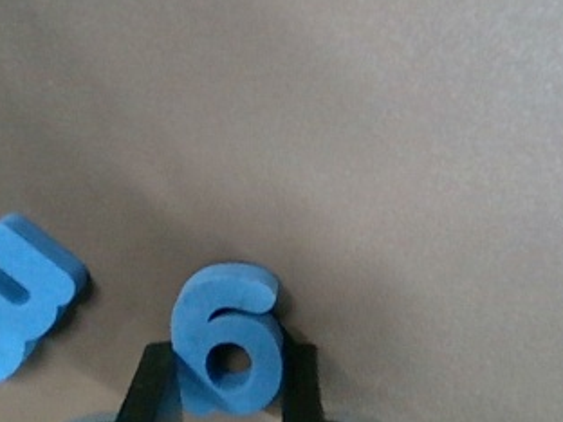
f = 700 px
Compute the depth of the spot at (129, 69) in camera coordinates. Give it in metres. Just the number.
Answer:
0.147
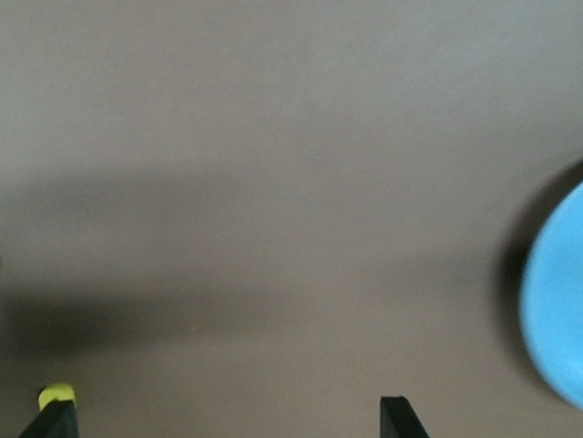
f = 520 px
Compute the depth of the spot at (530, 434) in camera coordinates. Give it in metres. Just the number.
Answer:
0.394
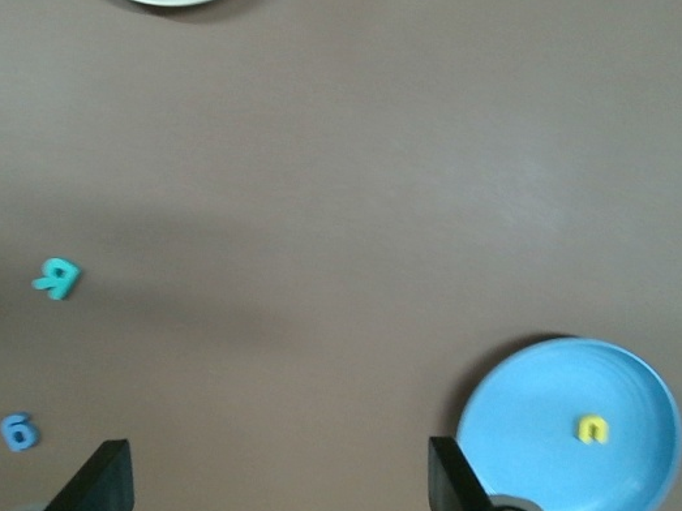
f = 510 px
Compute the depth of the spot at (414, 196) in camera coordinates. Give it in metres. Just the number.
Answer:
0.440
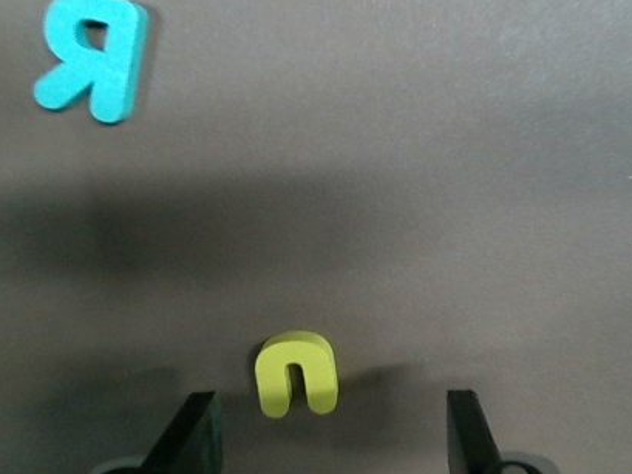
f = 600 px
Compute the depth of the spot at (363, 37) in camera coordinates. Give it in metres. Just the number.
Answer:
0.165
